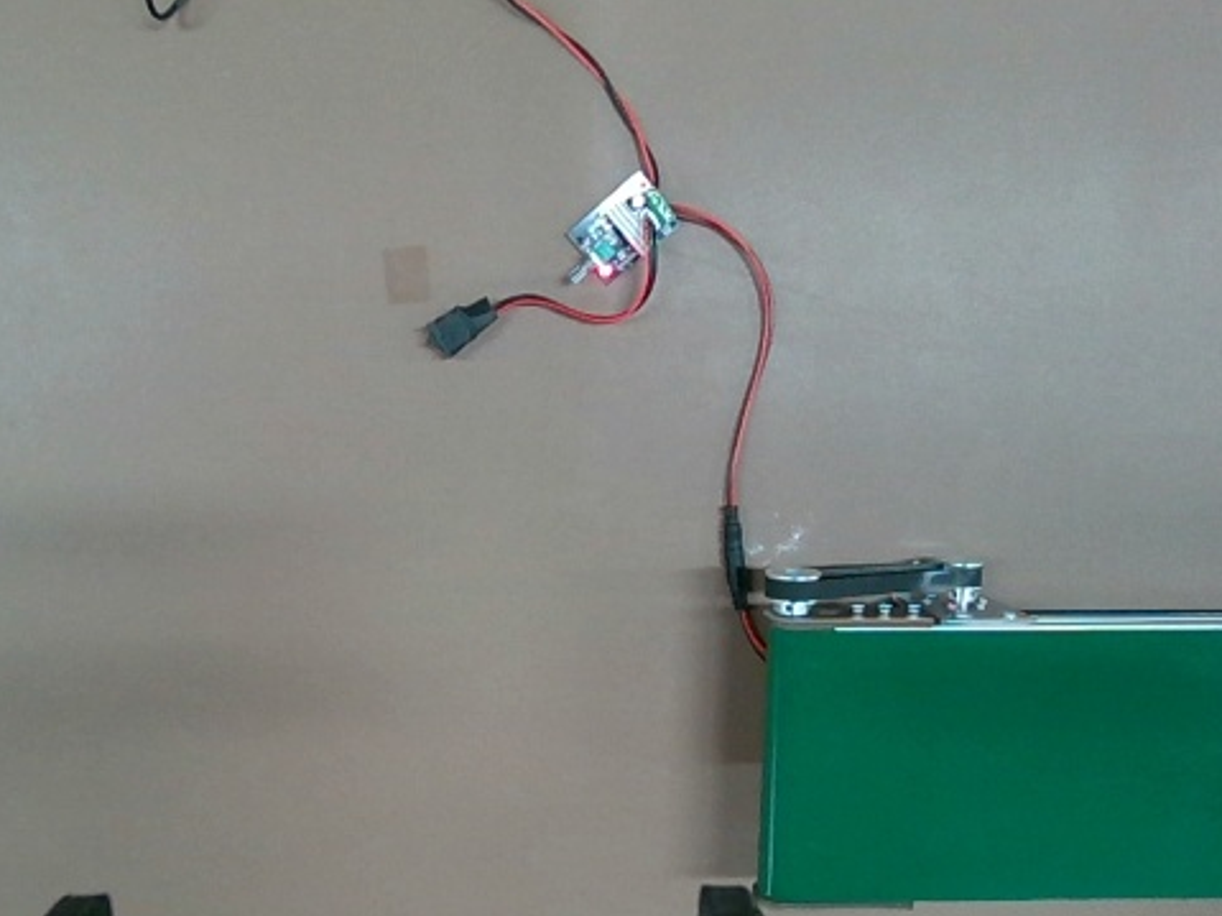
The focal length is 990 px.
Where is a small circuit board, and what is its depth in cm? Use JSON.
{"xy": [633, 215], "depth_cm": 52.3}
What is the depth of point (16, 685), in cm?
57.7
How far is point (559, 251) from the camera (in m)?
0.53
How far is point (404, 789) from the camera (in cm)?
58.6
